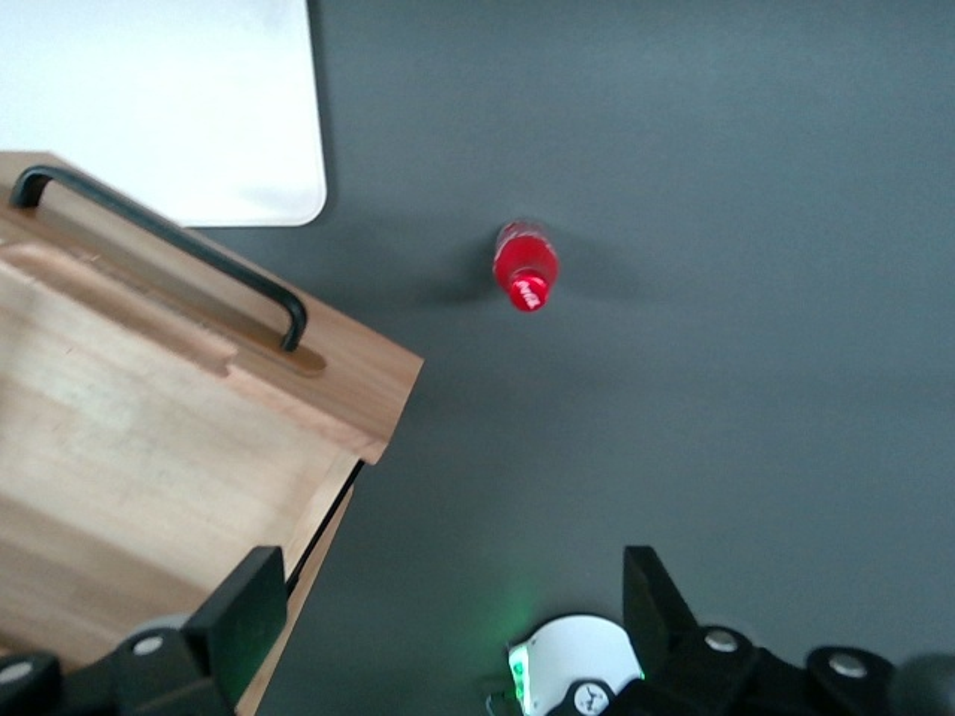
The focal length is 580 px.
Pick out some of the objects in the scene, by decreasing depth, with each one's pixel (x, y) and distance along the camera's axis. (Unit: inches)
1. white tray: [202, 112]; 21.3 in
2. red bottle: [525, 261]; 16.8 in
3. wooden box: [157, 427]; 14.2 in

